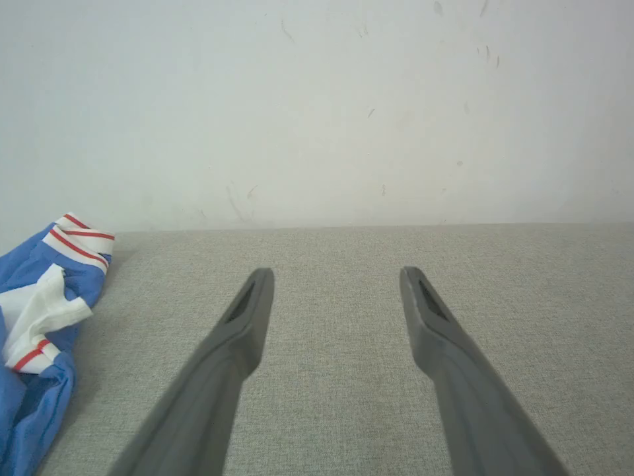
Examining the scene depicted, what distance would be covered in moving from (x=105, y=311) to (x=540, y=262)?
44.7 centimetres

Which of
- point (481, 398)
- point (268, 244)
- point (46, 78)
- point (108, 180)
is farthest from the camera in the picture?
point (108, 180)

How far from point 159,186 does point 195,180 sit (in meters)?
0.07

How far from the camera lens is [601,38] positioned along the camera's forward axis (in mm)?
408

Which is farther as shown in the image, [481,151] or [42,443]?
[481,151]

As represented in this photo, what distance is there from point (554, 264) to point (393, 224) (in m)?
0.30

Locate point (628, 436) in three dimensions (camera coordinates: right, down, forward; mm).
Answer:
(198, 128, 184)

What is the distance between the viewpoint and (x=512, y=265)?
0.34 metres

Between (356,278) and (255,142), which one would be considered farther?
(255,142)

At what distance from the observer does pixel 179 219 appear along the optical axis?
61.8cm

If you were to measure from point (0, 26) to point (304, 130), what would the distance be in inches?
17.01

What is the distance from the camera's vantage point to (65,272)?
0.34 meters

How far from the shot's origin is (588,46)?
1.362ft

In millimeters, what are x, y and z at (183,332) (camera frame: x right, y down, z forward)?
(-111, 80, 286)

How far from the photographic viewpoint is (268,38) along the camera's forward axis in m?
0.44

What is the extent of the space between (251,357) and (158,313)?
263 millimetres

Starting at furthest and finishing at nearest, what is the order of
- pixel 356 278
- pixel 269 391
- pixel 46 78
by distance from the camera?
pixel 46 78 > pixel 356 278 > pixel 269 391

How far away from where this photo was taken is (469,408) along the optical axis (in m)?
0.06

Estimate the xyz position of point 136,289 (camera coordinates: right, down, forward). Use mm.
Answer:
(-181, 52, 345)

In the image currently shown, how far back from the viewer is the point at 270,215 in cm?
60.4

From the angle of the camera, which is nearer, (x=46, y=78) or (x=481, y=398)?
(x=481, y=398)

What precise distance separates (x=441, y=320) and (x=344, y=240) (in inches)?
12.84

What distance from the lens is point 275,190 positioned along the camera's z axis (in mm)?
574
